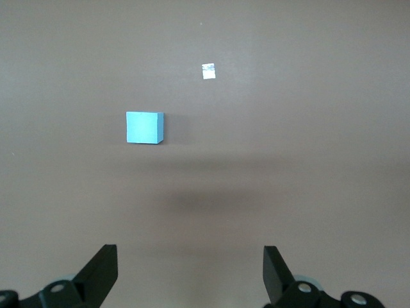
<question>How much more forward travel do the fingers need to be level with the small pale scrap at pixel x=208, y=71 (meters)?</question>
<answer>The small pale scrap at pixel x=208, y=71: 0.369 meters.</answer>
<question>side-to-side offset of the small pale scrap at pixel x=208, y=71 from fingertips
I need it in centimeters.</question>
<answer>Close to 1.3 centimeters to the right.</answer>
